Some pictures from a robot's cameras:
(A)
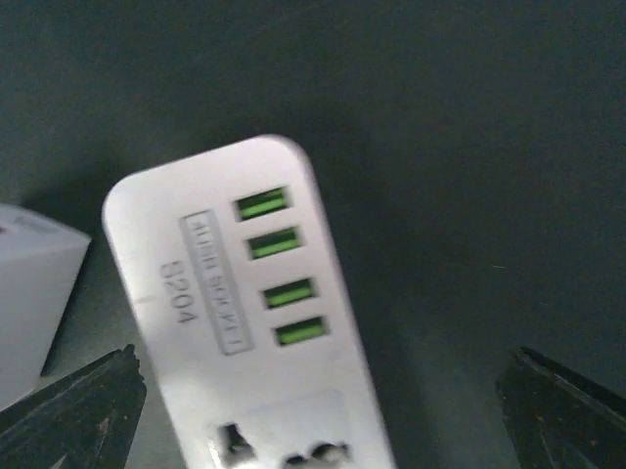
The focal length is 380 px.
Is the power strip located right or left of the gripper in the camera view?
Left.
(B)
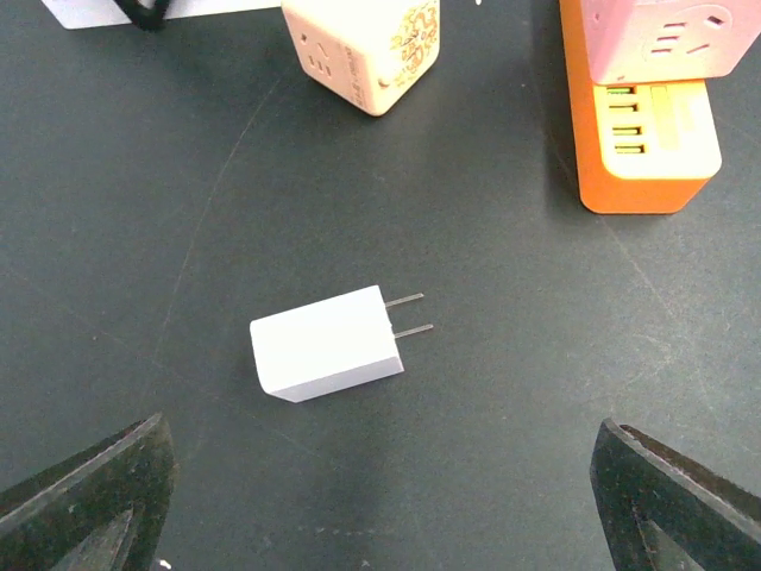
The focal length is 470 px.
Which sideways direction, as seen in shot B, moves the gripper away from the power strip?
Left.
